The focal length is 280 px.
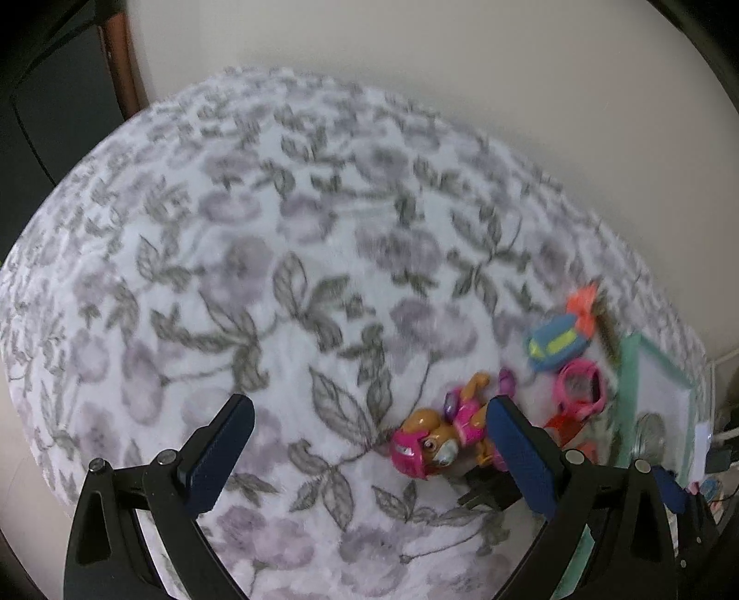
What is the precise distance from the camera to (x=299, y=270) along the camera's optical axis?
0.210 metres

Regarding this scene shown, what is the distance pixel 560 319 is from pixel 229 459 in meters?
0.259

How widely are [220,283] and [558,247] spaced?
332 millimetres

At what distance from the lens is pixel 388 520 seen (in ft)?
0.496

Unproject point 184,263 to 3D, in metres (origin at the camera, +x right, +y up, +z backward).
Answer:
(-0.153, 0.045, -0.199)

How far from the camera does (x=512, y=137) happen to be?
32.7 cm

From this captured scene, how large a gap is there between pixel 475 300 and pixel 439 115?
0.316m

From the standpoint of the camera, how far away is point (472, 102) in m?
0.318

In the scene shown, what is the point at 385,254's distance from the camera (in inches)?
8.91

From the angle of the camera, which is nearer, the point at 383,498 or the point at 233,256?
the point at 383,498

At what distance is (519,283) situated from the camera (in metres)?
0.236

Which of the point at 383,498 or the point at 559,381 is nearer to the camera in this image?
the point at 383,498

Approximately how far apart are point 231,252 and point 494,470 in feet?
0.807

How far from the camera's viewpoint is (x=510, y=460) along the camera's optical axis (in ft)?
0.271

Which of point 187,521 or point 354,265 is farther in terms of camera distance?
point 354,265

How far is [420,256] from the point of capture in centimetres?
23.1

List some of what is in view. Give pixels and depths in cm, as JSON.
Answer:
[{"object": "bedspread", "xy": [259, 259], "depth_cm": 20.8}]

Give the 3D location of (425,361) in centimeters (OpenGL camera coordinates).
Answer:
(4.1, -3.1, -19.7)
